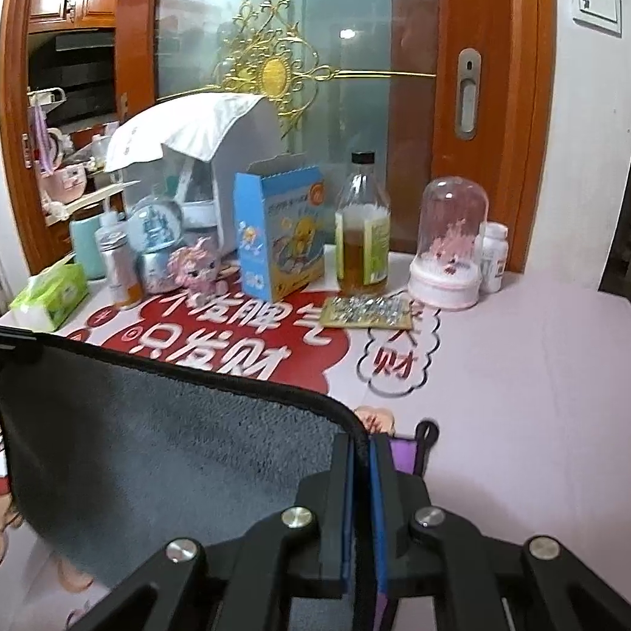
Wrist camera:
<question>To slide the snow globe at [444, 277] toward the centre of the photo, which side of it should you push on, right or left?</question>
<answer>right</answer>
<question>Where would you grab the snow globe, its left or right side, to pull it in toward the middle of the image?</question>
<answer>left</answer>
